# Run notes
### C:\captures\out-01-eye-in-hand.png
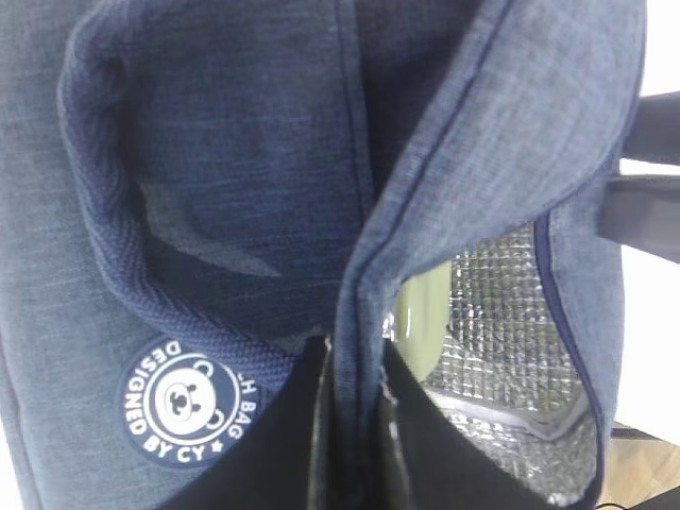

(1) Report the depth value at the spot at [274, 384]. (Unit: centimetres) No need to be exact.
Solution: 13 centimeters
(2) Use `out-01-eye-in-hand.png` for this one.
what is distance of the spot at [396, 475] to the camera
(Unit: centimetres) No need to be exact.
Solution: 7 centimeters
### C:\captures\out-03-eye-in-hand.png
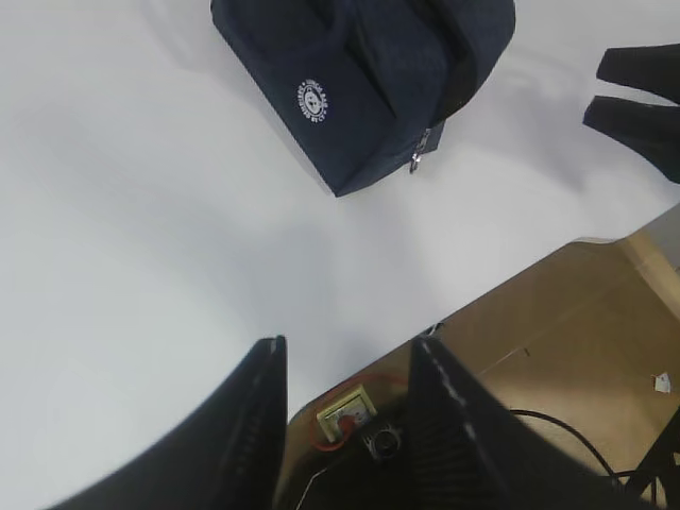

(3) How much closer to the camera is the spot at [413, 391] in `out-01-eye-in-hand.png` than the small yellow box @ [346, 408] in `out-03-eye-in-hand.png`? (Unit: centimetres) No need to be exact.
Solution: 107 centimeters
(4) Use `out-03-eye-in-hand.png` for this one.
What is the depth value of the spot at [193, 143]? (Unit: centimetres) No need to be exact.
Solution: 48 centimeters
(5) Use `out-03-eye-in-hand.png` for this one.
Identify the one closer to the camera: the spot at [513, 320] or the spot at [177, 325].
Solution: The spot at [177, 325]
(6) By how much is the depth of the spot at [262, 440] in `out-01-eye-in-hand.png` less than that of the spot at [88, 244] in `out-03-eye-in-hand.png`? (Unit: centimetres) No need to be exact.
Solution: 36 centimeters
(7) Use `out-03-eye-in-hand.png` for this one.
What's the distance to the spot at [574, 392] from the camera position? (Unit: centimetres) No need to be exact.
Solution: 127 centimeters
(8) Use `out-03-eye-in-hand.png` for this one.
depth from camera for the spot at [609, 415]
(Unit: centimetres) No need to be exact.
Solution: 127 centimeters
